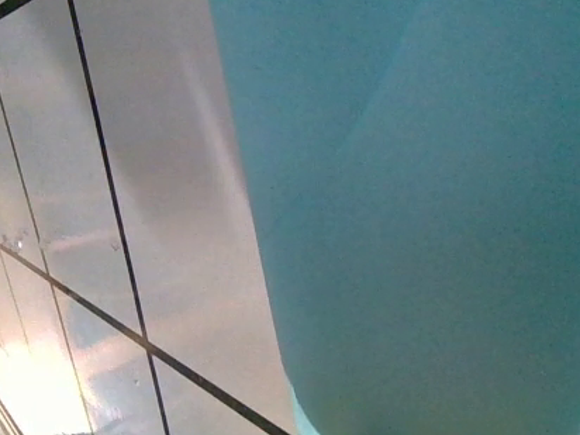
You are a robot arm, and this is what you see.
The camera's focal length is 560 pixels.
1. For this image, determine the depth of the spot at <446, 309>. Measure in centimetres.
about 6.9 cm
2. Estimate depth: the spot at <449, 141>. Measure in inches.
about 2.5 in
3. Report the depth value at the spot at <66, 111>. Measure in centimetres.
about 17.0 cm
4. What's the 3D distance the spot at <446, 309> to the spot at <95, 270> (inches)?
about 5.8 in
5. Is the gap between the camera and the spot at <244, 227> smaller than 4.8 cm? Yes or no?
no
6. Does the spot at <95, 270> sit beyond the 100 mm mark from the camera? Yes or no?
yes
